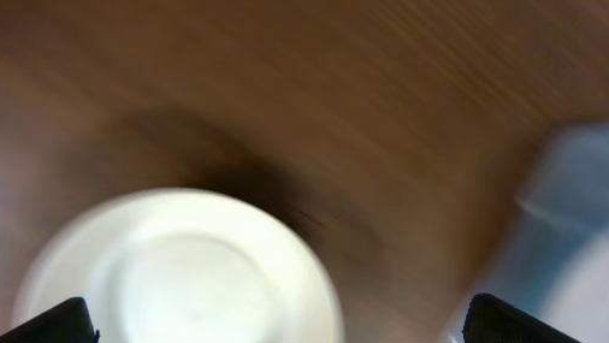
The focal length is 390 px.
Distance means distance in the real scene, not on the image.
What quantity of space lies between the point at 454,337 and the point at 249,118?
0.247 m

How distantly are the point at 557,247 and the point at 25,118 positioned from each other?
0.424 meters

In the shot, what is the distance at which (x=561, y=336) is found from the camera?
0.073m

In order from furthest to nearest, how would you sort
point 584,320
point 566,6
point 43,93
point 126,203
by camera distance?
point 584,320, point 566,6, point 43,93, point 126,203

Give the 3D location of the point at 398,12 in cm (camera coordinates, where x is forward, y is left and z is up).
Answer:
(29.7, -7.0, 11.8)

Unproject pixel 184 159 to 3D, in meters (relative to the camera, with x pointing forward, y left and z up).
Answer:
(0.282, 0.088, 0.009)

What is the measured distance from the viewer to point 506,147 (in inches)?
12.60

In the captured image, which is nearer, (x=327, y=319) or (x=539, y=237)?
(x=327, y=319)

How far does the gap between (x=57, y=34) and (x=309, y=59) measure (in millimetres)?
178

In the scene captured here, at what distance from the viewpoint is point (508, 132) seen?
0.319m

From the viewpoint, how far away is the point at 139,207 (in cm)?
24.3

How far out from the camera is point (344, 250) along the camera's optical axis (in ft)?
1.010

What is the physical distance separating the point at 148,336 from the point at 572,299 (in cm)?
35.1

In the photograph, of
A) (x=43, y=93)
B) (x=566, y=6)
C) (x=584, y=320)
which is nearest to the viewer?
(x=43, y=93)

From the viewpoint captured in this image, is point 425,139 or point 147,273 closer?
point 147,273

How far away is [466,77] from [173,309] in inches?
11.30

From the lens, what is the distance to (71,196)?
27.3 cm

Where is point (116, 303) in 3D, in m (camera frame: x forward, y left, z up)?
(0.281, 0.140, -0.099)

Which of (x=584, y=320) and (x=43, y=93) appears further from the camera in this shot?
(x=584, y=320)

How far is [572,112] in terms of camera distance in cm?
32.6

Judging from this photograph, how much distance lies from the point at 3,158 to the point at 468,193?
0.350 metres

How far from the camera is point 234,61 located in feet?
0.923

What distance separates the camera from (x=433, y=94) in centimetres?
30.7
